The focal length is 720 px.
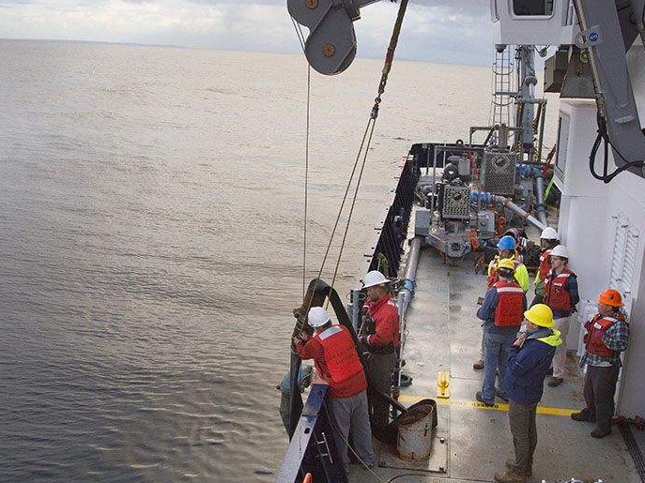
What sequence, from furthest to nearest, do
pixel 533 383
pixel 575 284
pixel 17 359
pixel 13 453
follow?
pixel 17 359, pixel 13 453, pixel 575 284, pixel 533 383

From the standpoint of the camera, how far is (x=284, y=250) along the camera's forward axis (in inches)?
878

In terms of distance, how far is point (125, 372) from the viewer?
43.2 feet

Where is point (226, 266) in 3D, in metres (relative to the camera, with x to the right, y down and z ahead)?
(-2.73, 0.73, 20.59)

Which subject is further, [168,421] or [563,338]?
[168,421]

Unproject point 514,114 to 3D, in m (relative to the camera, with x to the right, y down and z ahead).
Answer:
(6.42, -4.22, 24.30)

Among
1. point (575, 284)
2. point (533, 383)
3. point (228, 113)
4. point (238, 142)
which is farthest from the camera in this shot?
point (228, 113)

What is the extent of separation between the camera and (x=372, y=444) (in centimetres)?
672

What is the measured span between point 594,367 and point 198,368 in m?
8.33

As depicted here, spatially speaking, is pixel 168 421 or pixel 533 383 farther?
pixel 168 421

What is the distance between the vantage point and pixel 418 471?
6.39 metres

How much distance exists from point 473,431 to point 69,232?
19158 mm

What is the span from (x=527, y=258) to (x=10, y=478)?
8943 mm

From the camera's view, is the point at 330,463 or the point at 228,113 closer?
the point at 330,463

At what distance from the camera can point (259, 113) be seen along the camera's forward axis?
76277 mm

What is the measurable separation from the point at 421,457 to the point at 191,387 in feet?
22.7

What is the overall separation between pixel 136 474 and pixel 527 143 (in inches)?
659

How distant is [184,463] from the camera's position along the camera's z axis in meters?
10.4

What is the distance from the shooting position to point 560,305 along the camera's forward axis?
816 centimetres

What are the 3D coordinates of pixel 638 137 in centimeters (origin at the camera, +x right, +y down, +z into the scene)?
(234, -77, 538)

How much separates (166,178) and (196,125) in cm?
2772

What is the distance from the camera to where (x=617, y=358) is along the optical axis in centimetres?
676

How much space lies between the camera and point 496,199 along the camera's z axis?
1565 cm
